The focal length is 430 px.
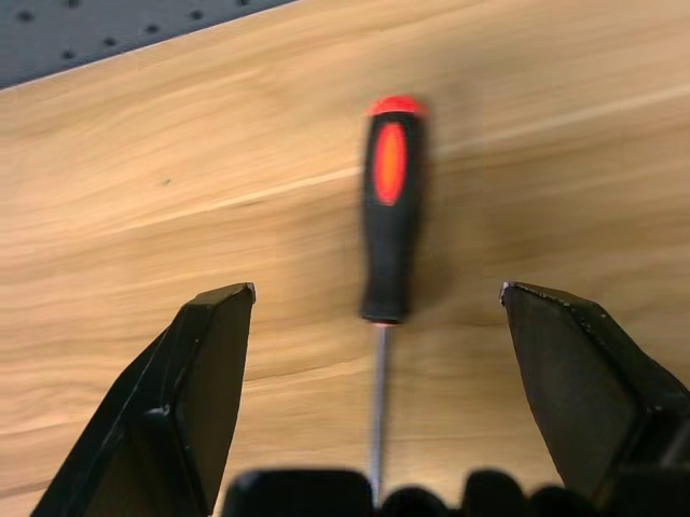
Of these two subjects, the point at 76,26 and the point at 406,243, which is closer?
the point at 406,243

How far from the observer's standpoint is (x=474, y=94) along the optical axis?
0.597 feet

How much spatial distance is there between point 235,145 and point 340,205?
0.065 meters

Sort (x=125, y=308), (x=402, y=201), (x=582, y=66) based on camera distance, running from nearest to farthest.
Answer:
1. (x=402, y=201)
2. (x=582, y=66)
3. (x=125, y=308)

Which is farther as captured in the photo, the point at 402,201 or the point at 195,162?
the point at 195,162

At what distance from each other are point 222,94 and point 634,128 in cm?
18.8

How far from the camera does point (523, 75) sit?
17.9cm

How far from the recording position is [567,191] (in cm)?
16.2

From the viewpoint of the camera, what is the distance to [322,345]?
169 mm

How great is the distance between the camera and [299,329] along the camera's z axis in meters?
0.173

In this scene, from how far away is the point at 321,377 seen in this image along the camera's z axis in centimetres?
16.6

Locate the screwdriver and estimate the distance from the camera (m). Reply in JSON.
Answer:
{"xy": [389, 205], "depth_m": 0.152}

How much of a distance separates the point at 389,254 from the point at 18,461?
0.648 feet

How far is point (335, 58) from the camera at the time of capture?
205mm

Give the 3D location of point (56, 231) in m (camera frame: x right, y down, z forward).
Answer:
(-0.152, -0.016, 0.221)

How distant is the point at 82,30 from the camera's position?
0.716ft

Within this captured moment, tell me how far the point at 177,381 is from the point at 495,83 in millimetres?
176

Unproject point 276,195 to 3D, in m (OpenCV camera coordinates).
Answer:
(-0.031, -0.030, 0.194)
